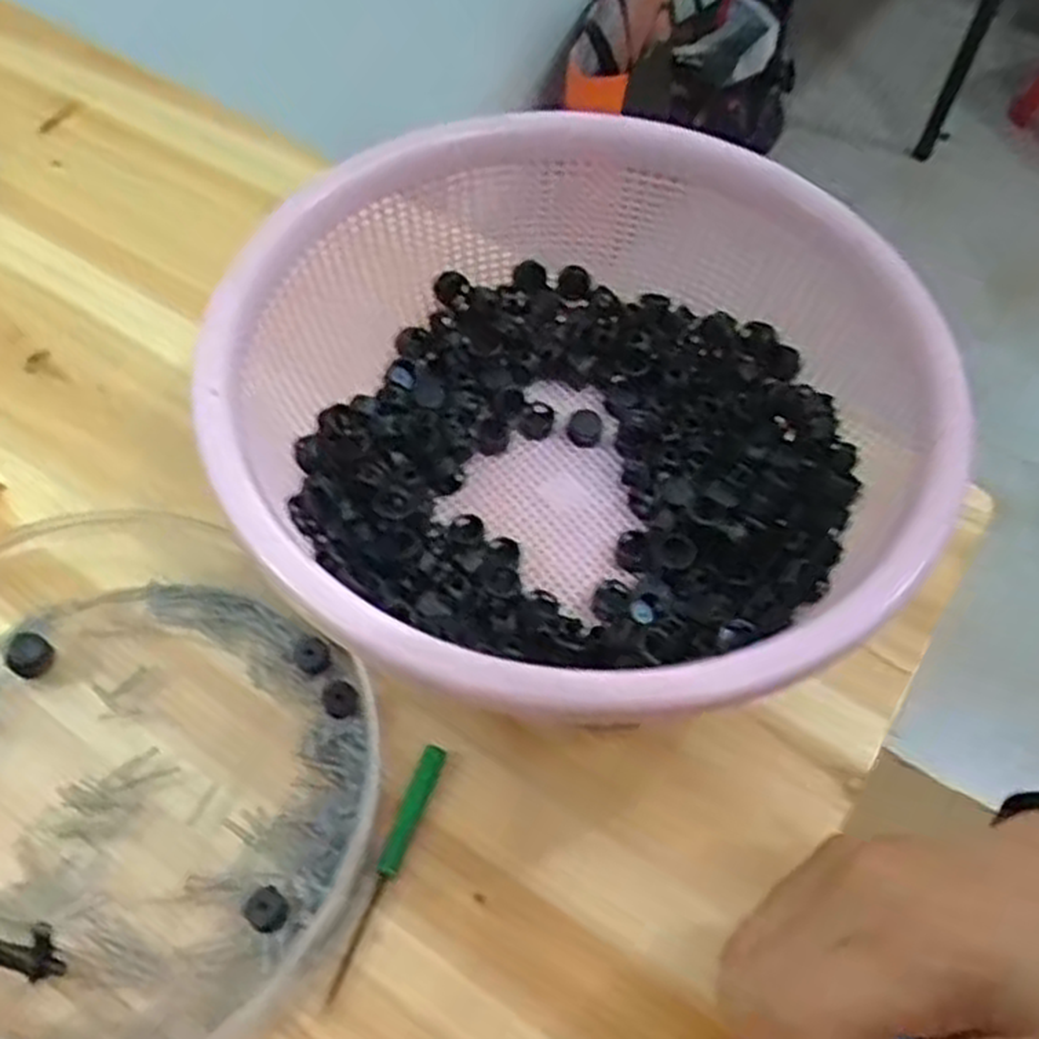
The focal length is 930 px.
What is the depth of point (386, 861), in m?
0.337
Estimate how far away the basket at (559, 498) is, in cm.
38.0
